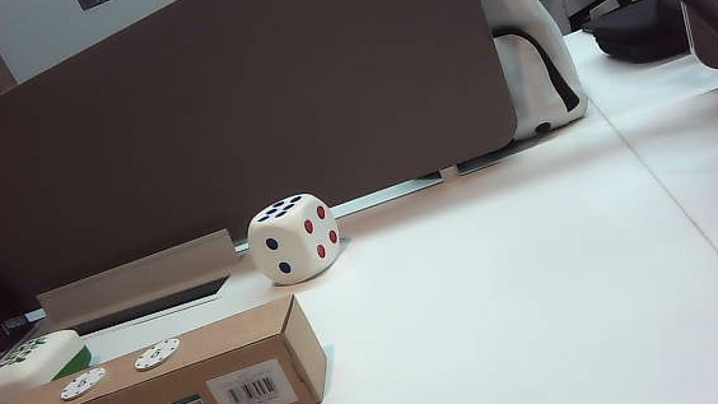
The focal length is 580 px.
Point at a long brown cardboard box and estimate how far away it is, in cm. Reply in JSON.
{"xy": [246, 370], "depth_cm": 43.1}
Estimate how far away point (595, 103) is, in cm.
81.1
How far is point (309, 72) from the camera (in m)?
0.727
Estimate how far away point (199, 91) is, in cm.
76.3
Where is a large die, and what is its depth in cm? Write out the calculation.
Location: (293, 236)
Endpoints: (253, 259), (333, 219)
Size in the image = √((333 − 253)² + (259 − 219)²) = 89 px
Actual size ≈ 10.5 cm
Depth = focal length × actual size ÷ size in the image = 580 × 10.5 ÷ 89 = 68.4 cm
